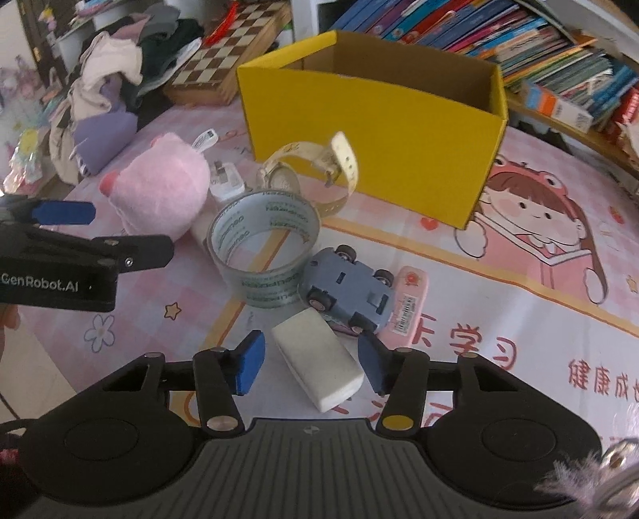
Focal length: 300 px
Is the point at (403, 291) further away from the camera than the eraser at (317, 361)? yes
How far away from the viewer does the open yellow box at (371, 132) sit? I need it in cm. The depth is 22.0 cm.
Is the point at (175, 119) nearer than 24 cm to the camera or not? no
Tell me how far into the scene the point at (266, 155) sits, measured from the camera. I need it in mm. Roughly 308 mm from the viewpoint.
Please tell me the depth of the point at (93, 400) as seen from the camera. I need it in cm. Looks like 5.3 cm.
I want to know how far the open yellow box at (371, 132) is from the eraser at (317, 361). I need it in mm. Around 178 mm, point to point.
